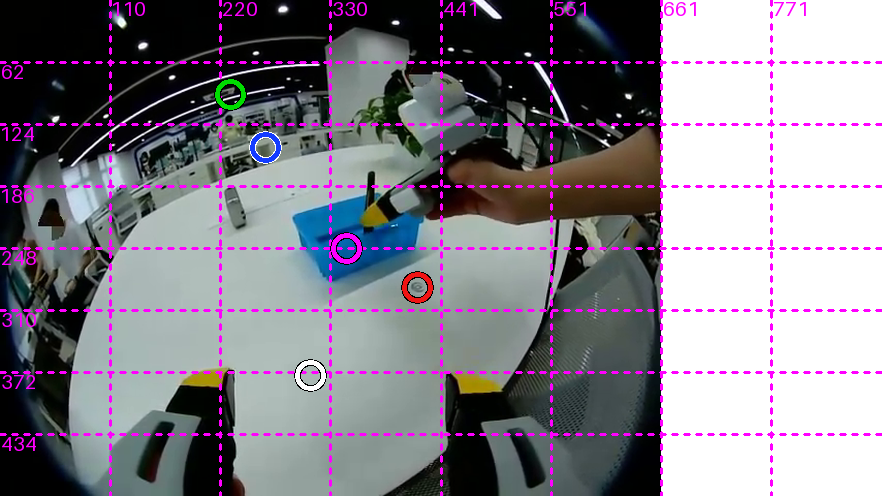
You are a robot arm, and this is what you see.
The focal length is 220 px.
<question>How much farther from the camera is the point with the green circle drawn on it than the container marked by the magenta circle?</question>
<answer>Something like 2837 millimetres.</answer>
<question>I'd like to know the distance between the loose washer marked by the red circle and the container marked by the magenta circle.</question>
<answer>Roughly 102 millimetres.</answer>
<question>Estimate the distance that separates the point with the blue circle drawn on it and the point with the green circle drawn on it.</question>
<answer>Straight line: 2827 millimetres.</answer>
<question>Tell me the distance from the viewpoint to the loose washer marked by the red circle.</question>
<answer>263 millimetres or so.</answer>
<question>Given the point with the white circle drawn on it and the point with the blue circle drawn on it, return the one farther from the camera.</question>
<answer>Looks like the point with the blue circle drawn on it.</answer>
